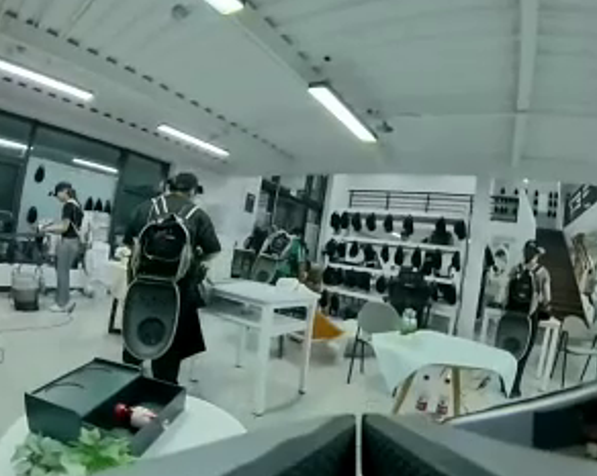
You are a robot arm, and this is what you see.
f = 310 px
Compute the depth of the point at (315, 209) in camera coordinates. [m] Around 5.040 metres.
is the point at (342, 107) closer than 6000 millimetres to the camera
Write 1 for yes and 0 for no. 1
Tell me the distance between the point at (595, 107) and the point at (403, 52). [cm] Around 193.1 centimetres.
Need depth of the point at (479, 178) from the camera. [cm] Around 379.0 centimetres.
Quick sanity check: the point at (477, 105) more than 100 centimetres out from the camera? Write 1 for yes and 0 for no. 1
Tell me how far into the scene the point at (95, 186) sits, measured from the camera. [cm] Around 456.3 centimetres.
